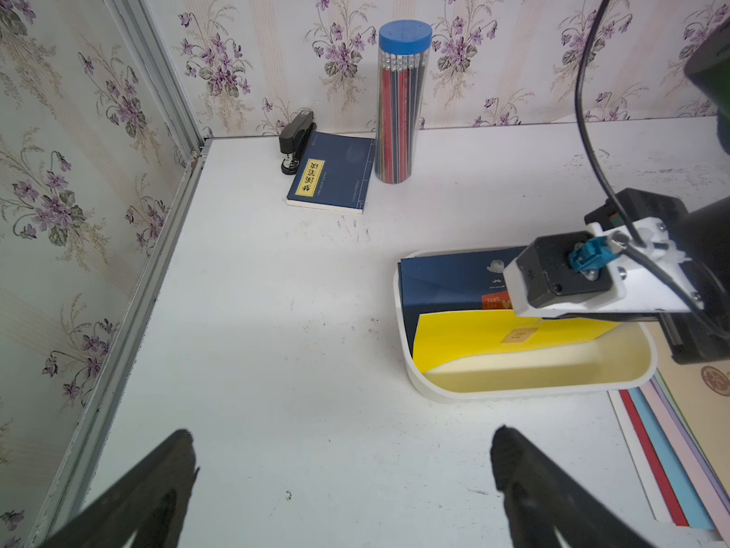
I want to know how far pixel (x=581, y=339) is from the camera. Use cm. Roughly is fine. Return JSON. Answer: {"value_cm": 35}
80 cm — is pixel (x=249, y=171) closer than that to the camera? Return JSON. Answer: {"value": true}
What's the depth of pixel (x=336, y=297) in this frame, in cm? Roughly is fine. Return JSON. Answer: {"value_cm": 41}
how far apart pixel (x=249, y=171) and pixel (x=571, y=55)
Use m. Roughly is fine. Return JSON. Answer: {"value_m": 0.61}
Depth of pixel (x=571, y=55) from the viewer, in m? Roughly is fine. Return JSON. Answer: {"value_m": 0.57}
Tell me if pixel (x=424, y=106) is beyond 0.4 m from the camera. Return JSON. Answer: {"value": true}
